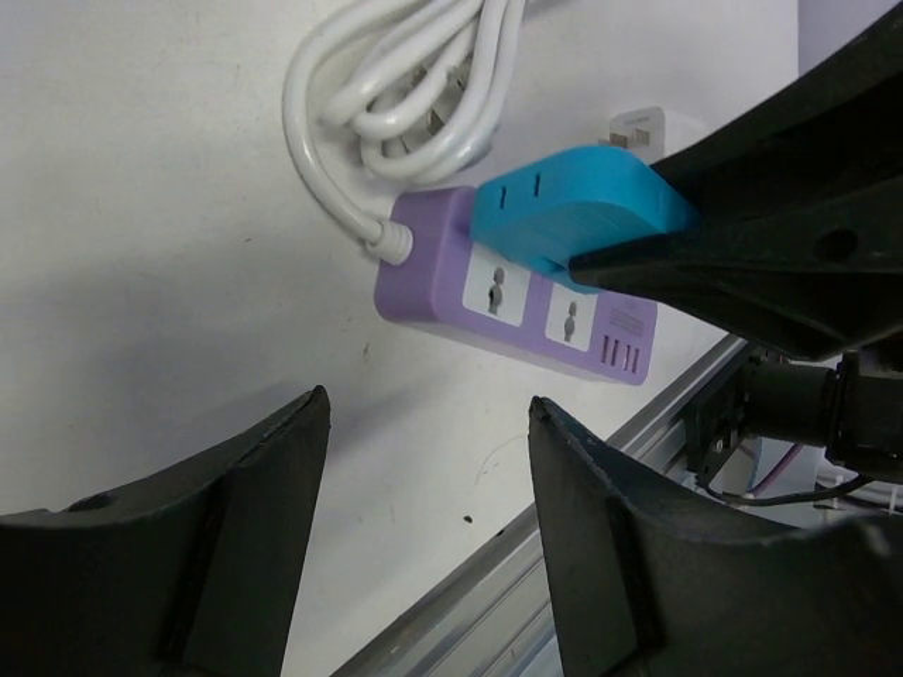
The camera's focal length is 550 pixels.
Query: Robot, how far are your fingertips from the purple power strip seen at [425, 292] (cm)?
Result: 4.6 cm
